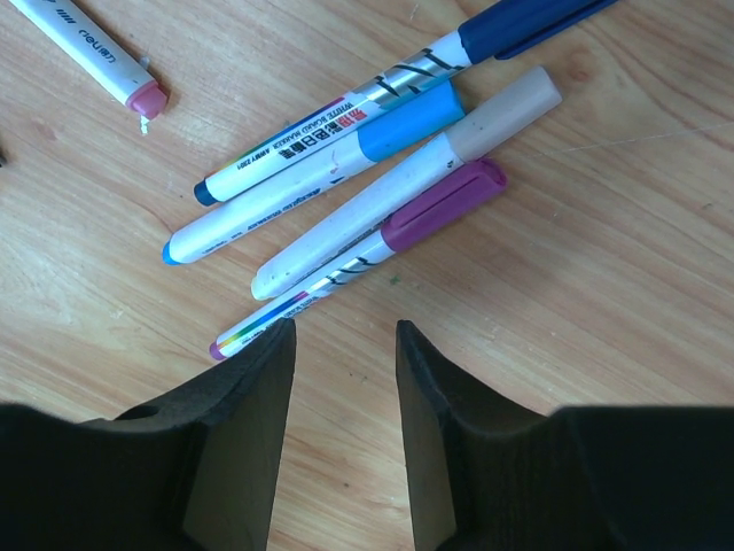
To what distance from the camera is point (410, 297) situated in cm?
17.1

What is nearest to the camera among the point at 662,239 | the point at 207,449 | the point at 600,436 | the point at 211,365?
the point at 600,436

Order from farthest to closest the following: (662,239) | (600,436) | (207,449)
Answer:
(662,239), (207,449), (600,436)

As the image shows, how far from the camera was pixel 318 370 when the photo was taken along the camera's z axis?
0.657ft

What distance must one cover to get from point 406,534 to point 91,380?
19.6cm

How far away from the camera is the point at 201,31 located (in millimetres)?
136

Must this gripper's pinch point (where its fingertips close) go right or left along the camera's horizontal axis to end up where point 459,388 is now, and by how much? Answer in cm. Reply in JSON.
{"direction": "right", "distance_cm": 2.6}

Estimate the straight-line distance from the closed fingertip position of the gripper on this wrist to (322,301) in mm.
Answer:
34

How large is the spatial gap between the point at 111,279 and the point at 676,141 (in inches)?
8.56

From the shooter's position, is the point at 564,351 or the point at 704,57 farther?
the point at 564,351

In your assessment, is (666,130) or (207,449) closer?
(207,449)

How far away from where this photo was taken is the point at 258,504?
0.096 metres

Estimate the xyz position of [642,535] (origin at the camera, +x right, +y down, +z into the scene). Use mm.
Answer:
(18, 17, 29)

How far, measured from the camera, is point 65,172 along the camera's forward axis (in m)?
0.173

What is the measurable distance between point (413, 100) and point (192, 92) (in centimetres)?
7.4

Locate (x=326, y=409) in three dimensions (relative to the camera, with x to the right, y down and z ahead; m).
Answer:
(-0.018, 0.065, 0.213)

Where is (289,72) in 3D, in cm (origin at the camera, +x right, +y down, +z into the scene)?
(-2.3, -6.1, 13.7)

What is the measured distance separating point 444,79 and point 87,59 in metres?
0.109

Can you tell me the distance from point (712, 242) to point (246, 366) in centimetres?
14.3

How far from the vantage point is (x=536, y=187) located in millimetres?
140

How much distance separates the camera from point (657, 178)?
0.429 feet

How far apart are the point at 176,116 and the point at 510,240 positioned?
12.2 cm

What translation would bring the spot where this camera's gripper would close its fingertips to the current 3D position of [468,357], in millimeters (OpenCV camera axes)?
(49, 15, 31)

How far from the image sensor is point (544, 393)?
18.1 centimetres

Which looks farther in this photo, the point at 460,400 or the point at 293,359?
the point at 293,359

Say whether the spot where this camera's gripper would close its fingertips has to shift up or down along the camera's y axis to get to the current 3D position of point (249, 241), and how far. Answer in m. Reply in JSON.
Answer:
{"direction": "up", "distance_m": 0.031}

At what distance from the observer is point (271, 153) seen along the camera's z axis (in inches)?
5.52
